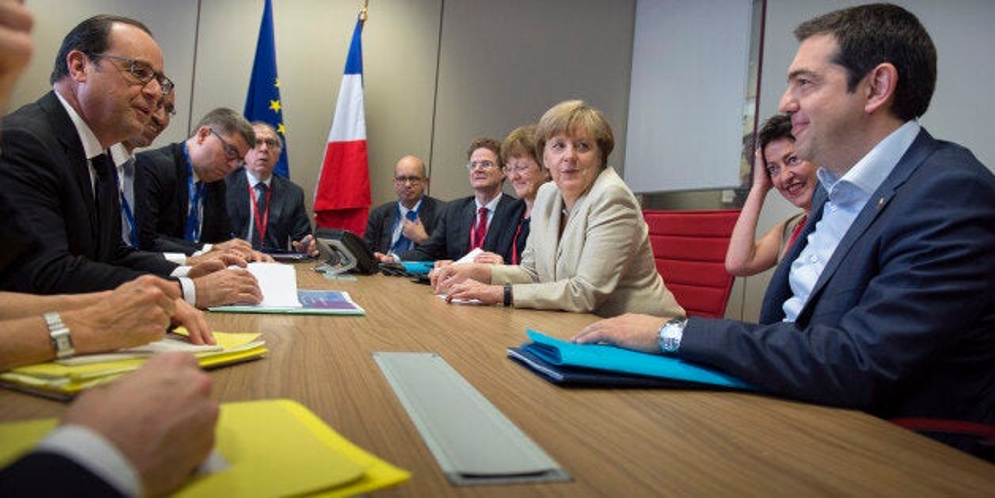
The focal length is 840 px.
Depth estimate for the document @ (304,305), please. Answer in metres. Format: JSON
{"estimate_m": 1.46}
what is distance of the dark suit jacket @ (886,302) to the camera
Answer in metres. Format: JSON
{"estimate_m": 1.06}
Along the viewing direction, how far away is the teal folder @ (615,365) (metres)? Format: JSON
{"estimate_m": 1.04}
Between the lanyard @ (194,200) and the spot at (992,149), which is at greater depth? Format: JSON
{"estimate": "lanyard @ (194,200)"}
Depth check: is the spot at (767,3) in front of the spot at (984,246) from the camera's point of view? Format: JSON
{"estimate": false}
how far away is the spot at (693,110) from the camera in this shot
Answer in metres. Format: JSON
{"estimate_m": 3.61}
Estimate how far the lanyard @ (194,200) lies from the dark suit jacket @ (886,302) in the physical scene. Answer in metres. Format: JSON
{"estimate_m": 2.43}
